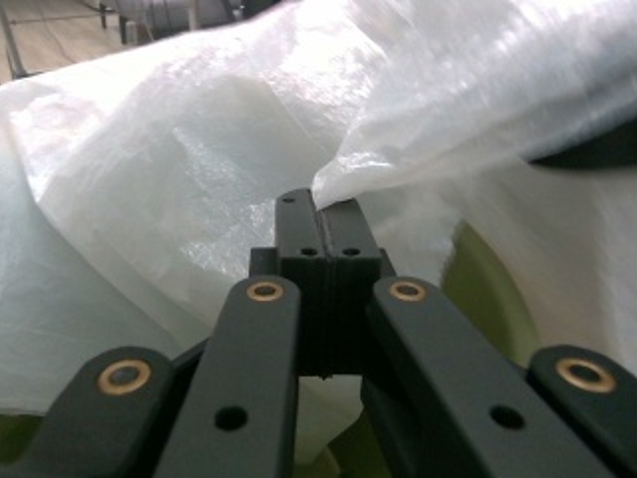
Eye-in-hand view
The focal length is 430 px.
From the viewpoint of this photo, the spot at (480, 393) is 55 mm away.
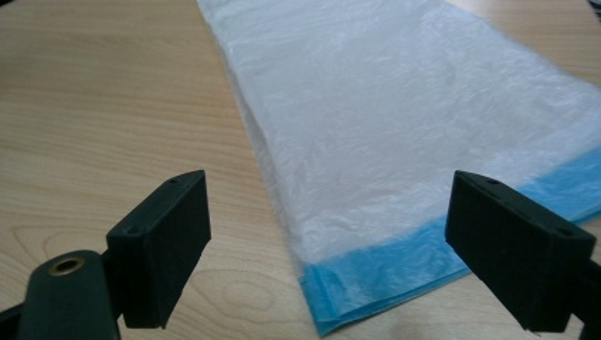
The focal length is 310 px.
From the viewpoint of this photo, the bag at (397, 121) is 209 mm away.
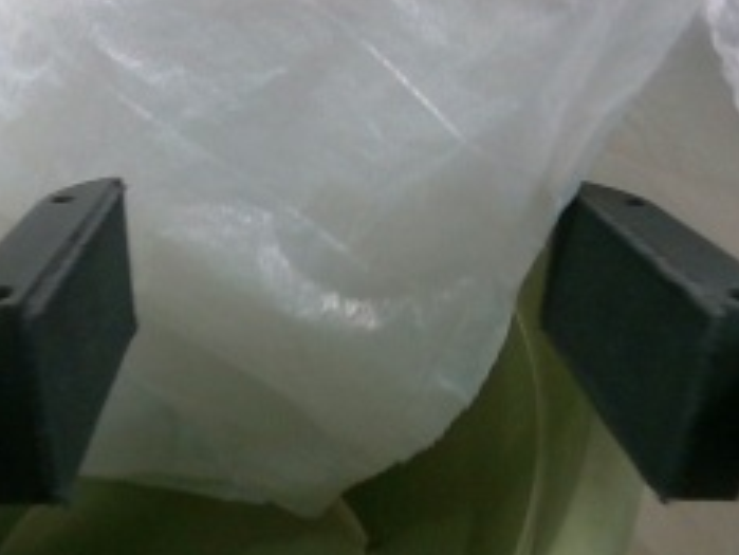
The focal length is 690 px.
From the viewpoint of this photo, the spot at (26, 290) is 69 mm away.
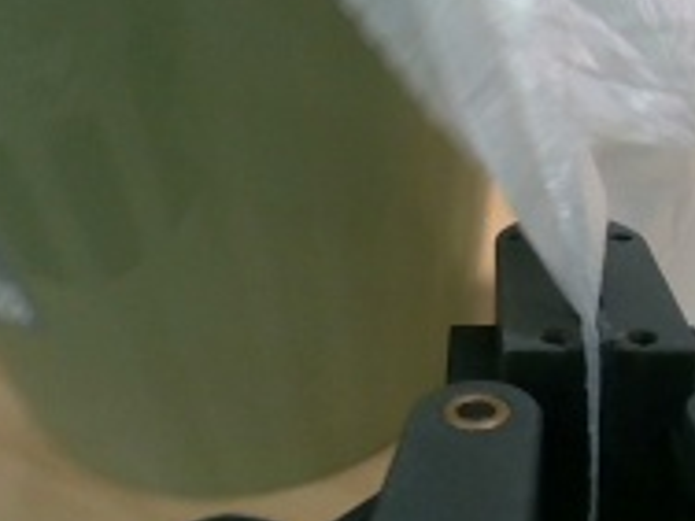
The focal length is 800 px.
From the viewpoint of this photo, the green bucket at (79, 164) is 173 mm away.
